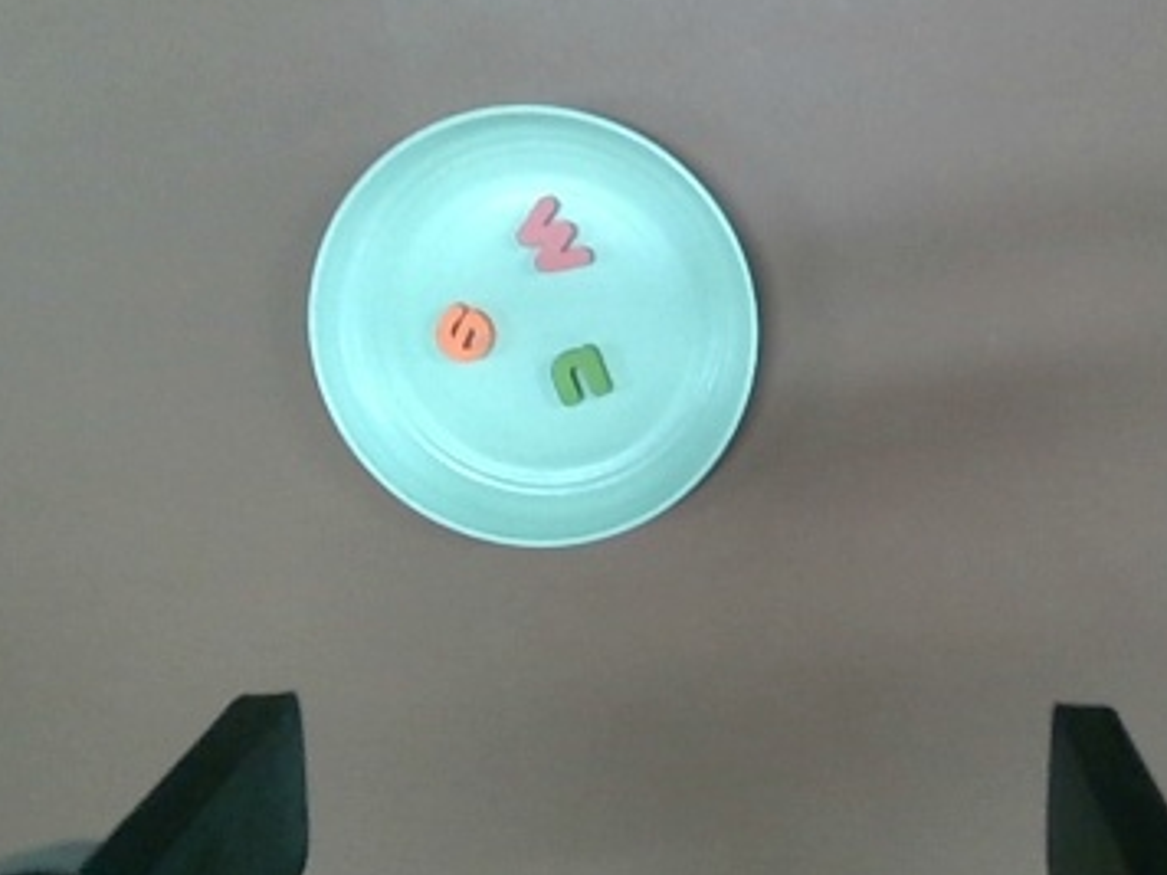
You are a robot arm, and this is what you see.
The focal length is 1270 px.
Please work out how wide the blue plate located at (535, 296) is. [m] Digits only.
Answer: 0.198
Find the depth of the blue plate located at (535, 296). [m] Digits only.
Answer: 0.578
